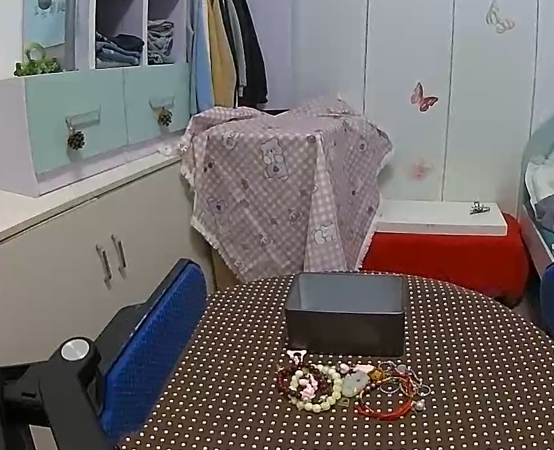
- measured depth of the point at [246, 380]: 47.2 cm
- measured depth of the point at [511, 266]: 151.9 cm
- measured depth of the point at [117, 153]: 119.0 cm
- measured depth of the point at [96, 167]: 111.8 cm
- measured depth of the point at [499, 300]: 161.5 cm
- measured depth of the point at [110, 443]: 5.8 cm
